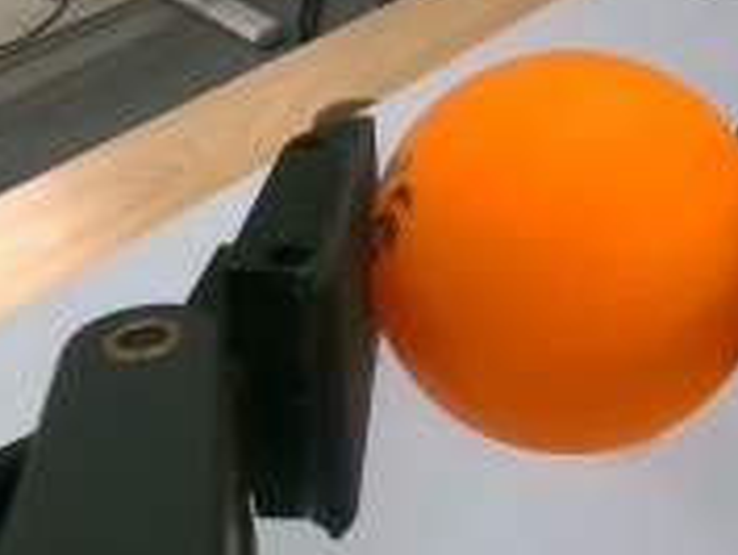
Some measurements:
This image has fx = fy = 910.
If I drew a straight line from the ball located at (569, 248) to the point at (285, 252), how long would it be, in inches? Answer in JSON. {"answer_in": 1}
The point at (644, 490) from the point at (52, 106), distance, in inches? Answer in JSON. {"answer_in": 65}
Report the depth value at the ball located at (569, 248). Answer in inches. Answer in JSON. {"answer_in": 4}
